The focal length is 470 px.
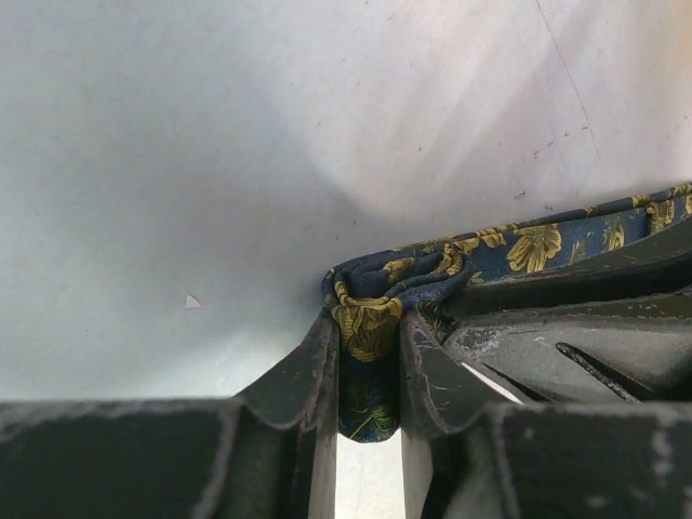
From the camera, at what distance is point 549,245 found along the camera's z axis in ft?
0.70

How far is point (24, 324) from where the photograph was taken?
0.353 ft

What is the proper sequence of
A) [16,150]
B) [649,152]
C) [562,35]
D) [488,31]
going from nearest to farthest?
[16,150], [488,31], [562,35], [649,152]

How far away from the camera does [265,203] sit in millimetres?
135

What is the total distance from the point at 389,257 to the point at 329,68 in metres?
0.06

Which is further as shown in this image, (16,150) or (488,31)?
(488,31)

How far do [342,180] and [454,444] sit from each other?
11.5cm

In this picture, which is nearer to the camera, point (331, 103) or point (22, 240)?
point (22, 240)

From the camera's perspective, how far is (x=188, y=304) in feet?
0.42

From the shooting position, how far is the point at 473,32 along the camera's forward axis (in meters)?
0.17

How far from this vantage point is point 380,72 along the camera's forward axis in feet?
0.48

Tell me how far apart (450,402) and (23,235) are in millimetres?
94

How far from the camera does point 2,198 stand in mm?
99

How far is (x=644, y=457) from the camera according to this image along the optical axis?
0.03 m

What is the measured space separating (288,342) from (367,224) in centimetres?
4.8

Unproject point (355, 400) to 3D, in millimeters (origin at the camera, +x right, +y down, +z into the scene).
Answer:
(3, 39, 127)

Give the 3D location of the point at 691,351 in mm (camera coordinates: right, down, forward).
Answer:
(103, 28, 130)

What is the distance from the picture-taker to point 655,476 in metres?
0.03

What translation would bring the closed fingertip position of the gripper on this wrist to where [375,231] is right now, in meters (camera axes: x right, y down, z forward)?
(0.002, -0.028, 0.015)

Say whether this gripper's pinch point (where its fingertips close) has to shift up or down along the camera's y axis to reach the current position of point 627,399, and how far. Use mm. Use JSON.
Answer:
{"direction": "down", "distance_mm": 26}

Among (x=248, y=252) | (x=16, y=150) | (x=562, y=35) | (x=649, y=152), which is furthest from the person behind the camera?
(x=649, y=152)

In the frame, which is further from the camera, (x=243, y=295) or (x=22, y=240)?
(x=243, y=295)

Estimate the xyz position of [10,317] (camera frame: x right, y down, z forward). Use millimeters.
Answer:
(-72, 13, 105)

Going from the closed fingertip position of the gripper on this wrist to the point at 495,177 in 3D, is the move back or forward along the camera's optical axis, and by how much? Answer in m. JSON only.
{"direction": "forward", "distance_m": 0.050}

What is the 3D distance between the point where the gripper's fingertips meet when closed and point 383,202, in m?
0.04

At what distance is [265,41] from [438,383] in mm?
96

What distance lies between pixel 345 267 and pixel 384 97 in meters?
0.06
